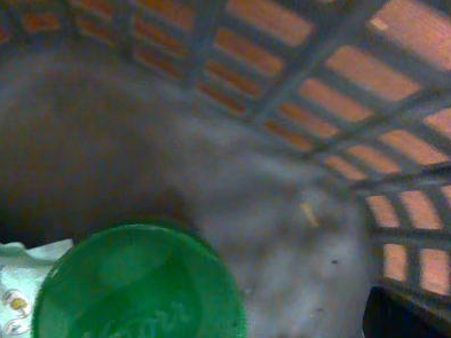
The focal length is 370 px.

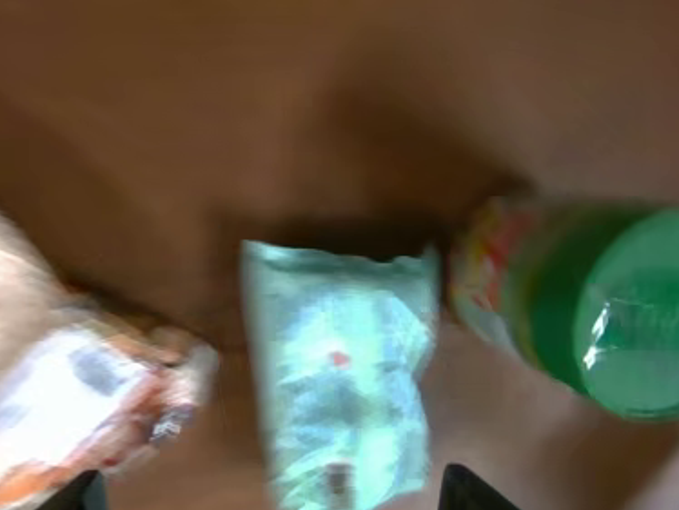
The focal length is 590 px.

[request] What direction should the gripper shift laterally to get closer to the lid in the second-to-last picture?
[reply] Left
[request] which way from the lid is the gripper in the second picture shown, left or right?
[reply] Left
